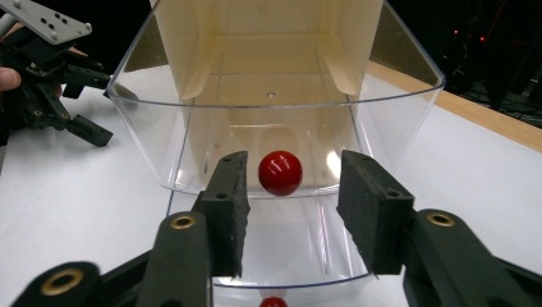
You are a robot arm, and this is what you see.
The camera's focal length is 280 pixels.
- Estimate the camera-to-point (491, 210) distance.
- 24.0 centimetres
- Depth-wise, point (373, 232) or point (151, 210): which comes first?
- point (373, 232)
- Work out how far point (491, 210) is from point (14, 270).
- 38.1 centimetres
